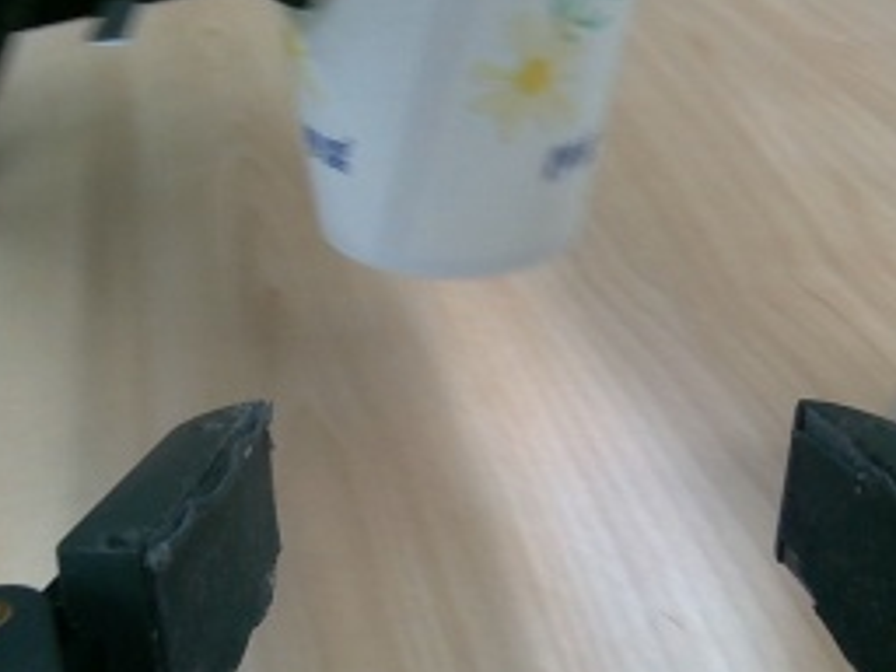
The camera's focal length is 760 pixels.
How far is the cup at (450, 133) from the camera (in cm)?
13.5
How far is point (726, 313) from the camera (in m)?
0.26
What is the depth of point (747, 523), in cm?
21.1
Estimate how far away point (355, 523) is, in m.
0.22
